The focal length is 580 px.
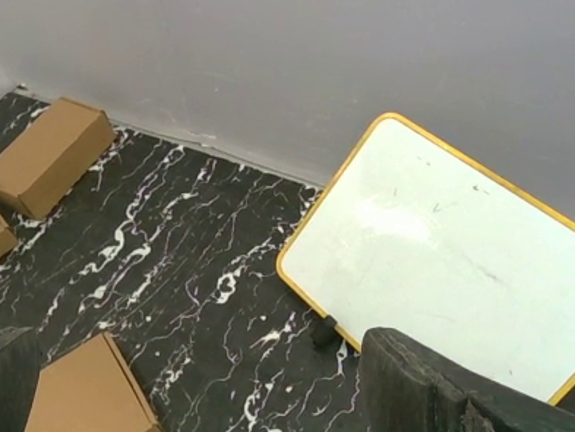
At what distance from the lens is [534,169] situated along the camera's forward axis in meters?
0.625

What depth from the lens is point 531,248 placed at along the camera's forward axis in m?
0.521

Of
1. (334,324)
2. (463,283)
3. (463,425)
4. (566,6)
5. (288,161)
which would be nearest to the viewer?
(463,425)

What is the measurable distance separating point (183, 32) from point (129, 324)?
36.0 cm

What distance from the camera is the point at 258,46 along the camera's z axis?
0.677 meters

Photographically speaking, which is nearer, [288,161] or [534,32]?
[534,32]

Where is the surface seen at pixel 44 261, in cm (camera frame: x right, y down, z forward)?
(-32.2, 5.9, 73.2)

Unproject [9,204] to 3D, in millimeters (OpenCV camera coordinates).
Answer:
(-394, -18, 785)

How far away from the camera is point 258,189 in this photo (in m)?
0.768

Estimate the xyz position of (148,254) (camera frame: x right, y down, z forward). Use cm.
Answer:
(-17.8, 4.8, 72.0)

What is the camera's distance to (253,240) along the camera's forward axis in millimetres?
716

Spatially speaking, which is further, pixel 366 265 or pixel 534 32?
pixel 366 265

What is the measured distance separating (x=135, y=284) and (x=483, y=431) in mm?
649

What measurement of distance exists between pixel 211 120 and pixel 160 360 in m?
0.350

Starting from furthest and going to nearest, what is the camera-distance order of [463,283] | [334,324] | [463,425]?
[334,324], [463,283], [463,425]

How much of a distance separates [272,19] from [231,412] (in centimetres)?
41.9

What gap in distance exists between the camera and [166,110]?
2.774 feet

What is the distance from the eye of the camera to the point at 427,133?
0.591 metres

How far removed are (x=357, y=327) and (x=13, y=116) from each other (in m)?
0.690

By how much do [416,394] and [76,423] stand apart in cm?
53.8

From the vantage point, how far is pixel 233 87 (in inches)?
29.23

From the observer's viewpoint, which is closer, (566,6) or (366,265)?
(566,6)

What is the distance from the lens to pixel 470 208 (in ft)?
1.818
